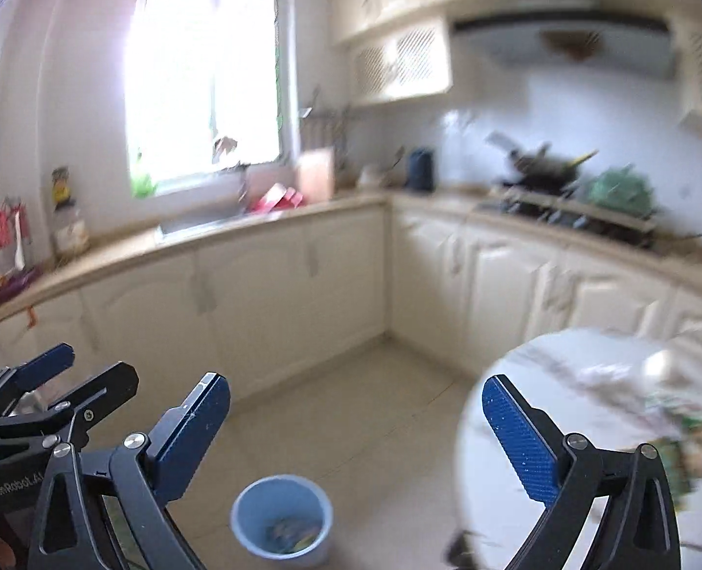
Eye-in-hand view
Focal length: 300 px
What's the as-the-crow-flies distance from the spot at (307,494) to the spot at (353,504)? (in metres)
0.241 metres
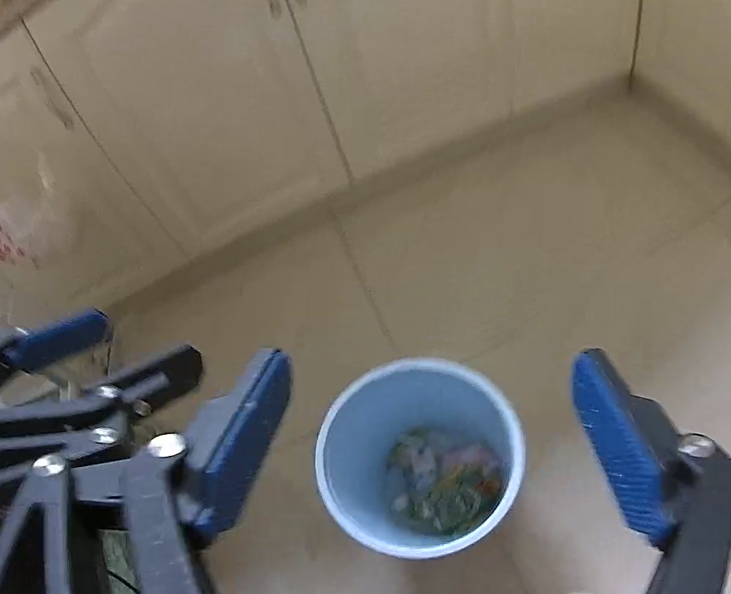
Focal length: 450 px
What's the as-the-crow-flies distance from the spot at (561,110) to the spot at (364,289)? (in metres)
0.673 metres
